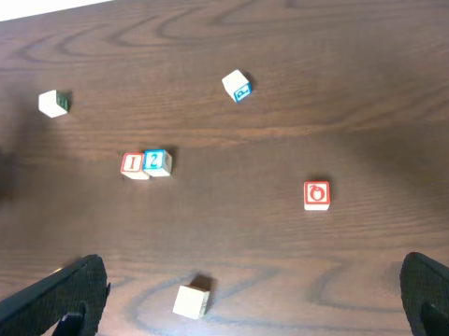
[request] What is the distance between the camera and the pale cube seen at x=236, y=83?
[reply] roughly 45 centimetres
[request] Estimate the block seen at x=192, y=297's real width, not how big it looks in the image.
[reply] roughly 4 centimetres
[request] For a two-finger grasp, how wide is the pale cube seen at x=236, y=83?
[reply] roughly 3 centimetres
[request] Please report the distance between the lens and the block seen at x=192, y=297.
[reply] roughly 36 centimetres
